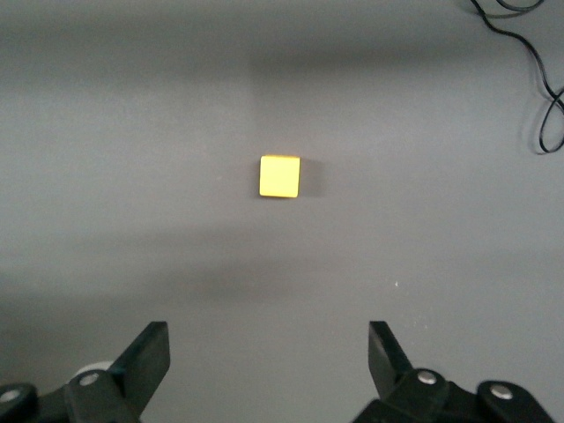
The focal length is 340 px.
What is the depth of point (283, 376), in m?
0.557
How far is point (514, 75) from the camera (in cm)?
44.7
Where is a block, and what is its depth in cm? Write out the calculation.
Pixel: (278, 169)
Edge pixels: (278, 197), (280, 155)
Span in pixels = sqrt((280 - 278)^2 + (197 - 155)^2) = 42 px
Real span: about 5.3 cm
Distance = focal length * real span / span in pixels = 340 * 5.3 / 42 = 42.9 cm
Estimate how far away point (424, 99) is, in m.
0.458
